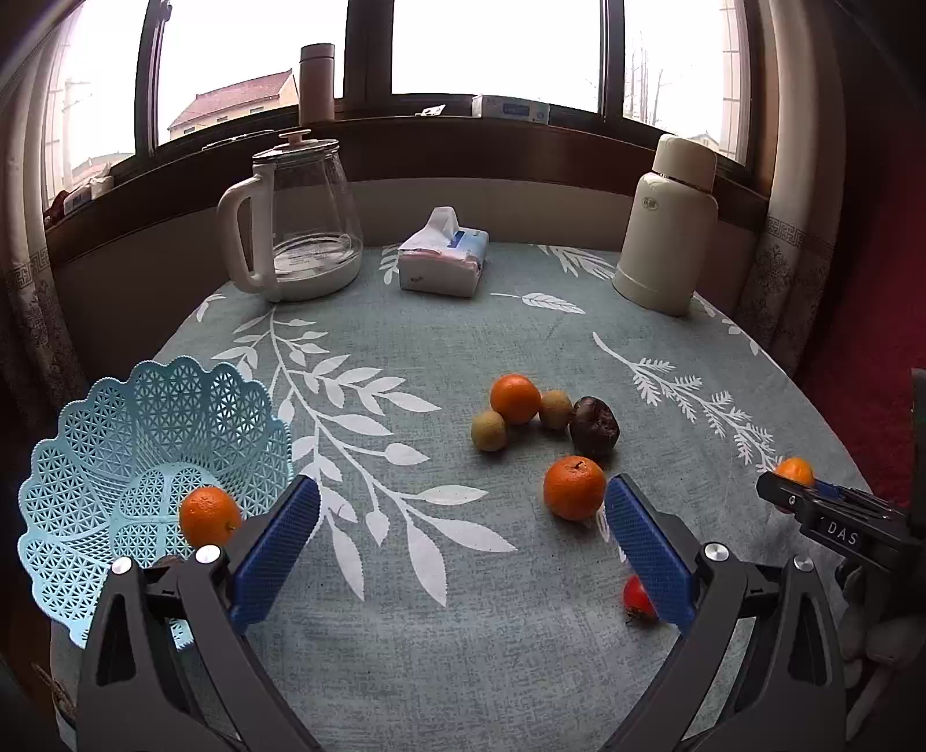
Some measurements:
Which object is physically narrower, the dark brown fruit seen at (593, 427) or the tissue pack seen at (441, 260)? dark brown fruit
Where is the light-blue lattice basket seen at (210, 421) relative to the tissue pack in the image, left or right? left
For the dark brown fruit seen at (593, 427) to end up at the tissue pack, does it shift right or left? left
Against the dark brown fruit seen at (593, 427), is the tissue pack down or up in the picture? up
